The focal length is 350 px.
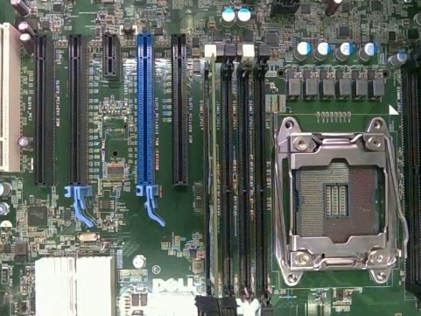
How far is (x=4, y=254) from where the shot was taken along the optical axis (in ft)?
0.66

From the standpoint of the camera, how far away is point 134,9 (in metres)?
0.22

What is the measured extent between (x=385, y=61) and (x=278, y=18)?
0.241ft

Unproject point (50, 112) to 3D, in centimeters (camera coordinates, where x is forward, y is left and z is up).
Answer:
(21.0, 9.8, 2.8)

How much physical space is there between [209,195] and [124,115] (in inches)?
2.82

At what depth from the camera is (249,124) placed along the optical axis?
0.709 ft

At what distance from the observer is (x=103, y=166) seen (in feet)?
0.69

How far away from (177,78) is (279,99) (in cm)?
6.5

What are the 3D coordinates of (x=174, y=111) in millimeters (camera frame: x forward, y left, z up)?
(214, 22, 28)

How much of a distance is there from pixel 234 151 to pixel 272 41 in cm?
7.3

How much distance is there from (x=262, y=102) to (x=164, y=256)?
0.11 m

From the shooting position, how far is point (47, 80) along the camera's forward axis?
211mm

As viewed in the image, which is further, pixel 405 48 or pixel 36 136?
pixel 405 48

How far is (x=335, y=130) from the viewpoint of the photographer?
0.720 ft

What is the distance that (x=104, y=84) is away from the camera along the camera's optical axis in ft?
0.70

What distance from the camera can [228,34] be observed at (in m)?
0.22

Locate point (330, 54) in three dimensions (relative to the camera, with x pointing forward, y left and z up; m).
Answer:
(0.223, -0.076, 0.066)

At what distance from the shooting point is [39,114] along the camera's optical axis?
0.681 ft

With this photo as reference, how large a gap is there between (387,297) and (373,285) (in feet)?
0.04
